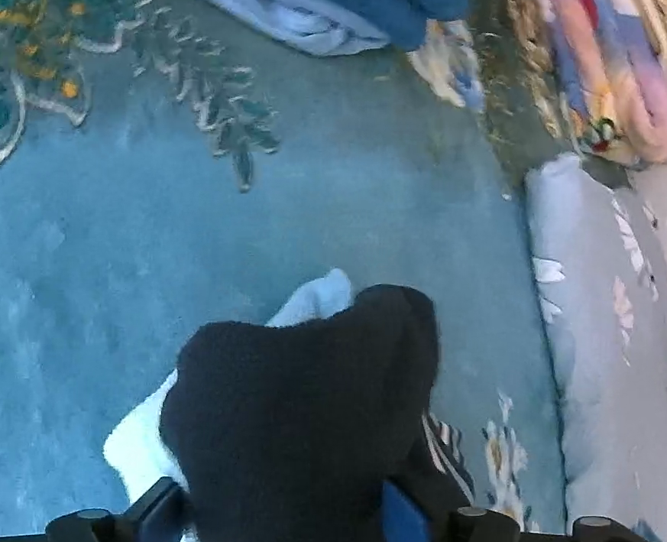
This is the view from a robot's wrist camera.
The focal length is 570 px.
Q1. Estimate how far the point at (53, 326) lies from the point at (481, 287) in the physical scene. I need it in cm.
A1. 37.1 centimeters

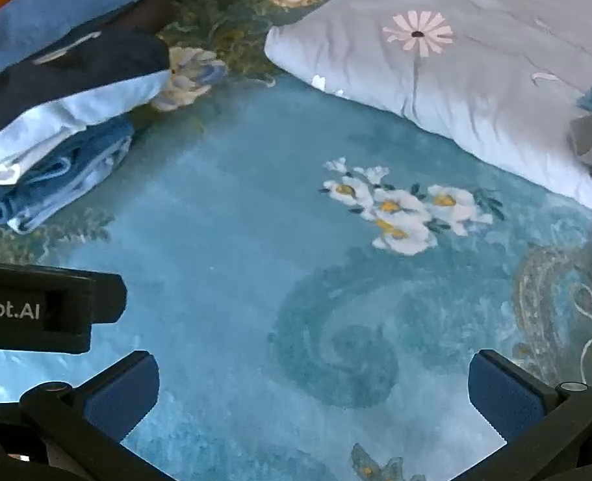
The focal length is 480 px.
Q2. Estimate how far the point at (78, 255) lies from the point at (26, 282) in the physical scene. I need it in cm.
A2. 53.1 centimeters

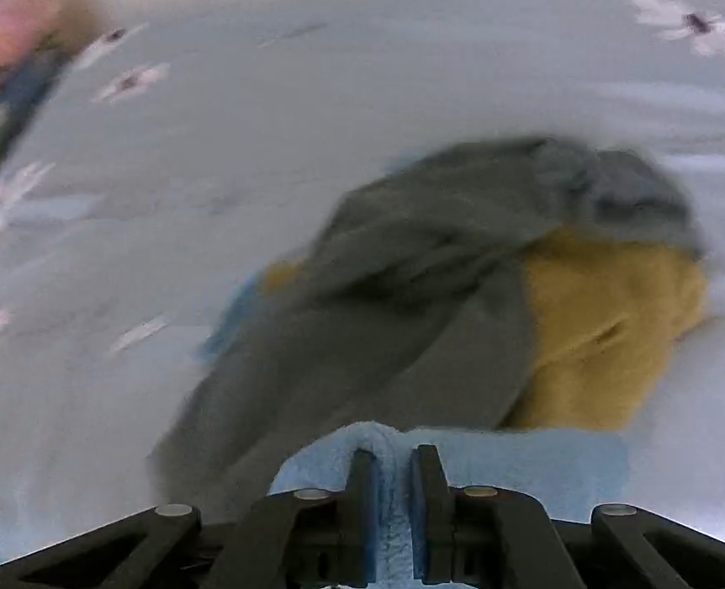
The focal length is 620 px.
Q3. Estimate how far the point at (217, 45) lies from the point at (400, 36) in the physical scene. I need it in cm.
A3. 30.0 centimeters

